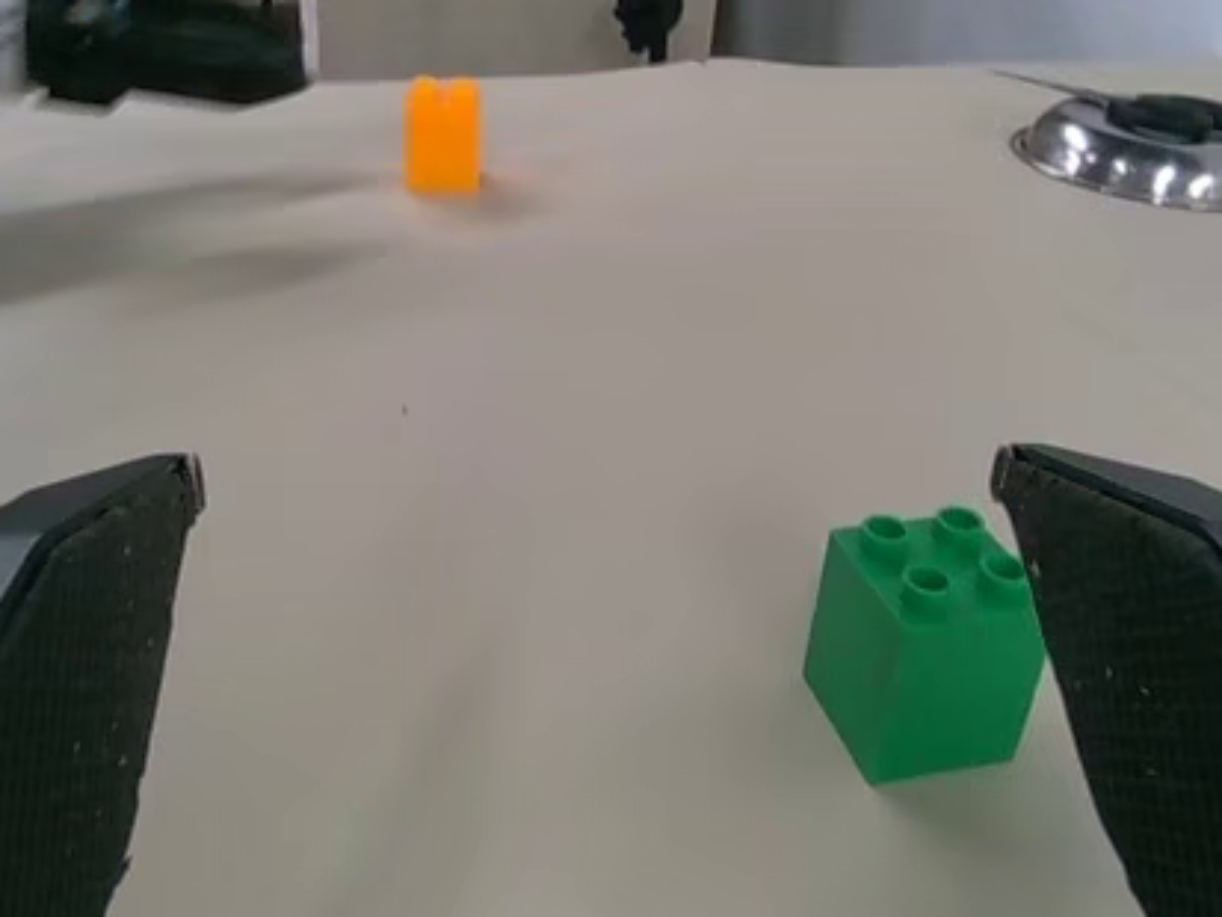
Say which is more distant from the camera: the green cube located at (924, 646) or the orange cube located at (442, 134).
orange cube

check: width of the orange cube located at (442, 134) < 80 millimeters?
Yes

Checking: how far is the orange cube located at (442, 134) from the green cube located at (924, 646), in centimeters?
33.6

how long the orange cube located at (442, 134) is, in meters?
0.047

